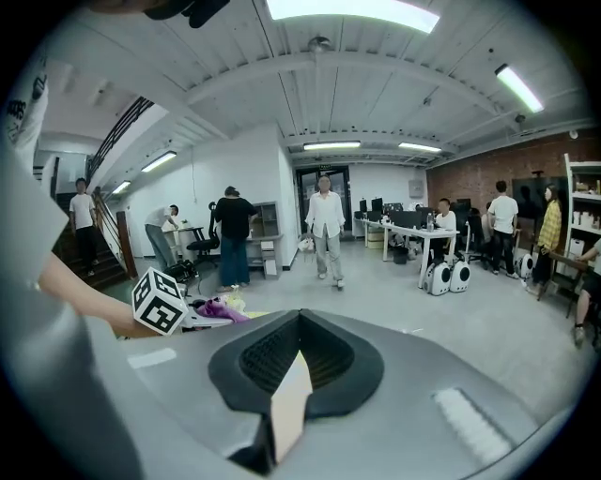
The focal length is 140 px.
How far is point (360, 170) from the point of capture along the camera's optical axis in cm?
419.3

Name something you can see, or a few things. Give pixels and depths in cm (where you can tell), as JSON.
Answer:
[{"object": "folder", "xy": [289, 401]}, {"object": "cloth", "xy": [222, 309], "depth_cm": 26.4}]

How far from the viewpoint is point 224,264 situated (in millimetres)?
1902

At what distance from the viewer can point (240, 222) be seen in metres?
1.854

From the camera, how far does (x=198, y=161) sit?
2352 millimetres

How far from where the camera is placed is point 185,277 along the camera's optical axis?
5.447ft

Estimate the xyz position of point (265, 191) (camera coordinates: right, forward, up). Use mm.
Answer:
(-650, 2380, 864)

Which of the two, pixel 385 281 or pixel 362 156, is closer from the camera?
pixel 385 281

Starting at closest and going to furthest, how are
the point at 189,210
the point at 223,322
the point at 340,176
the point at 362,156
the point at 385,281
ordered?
1. the point at 223,322
2. the point at 385,281
3. the point at 189,210
4. the point at 362,156
5. the point at 340,176

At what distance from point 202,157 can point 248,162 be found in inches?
44.19

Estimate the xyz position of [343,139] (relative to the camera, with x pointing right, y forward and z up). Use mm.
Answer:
(901, 2680, 2243)

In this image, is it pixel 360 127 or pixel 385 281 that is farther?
pixel 360 127

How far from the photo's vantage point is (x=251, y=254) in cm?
247.7

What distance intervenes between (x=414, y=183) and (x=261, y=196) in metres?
5.116

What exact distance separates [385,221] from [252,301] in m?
2.700

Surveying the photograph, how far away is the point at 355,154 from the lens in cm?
376.8

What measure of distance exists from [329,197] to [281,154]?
1473 mm

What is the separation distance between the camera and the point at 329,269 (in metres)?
2.547
